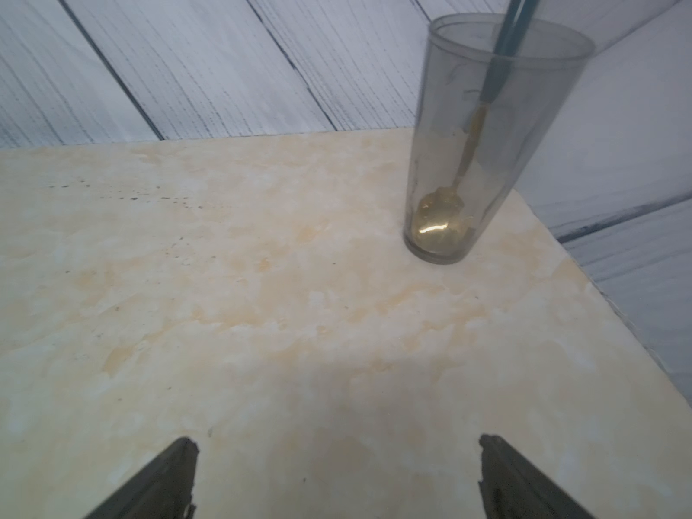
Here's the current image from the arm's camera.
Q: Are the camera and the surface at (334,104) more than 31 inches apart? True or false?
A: false
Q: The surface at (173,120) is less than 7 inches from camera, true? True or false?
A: false
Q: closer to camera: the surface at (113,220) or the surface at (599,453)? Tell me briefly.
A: The surface at (599,453), I think.
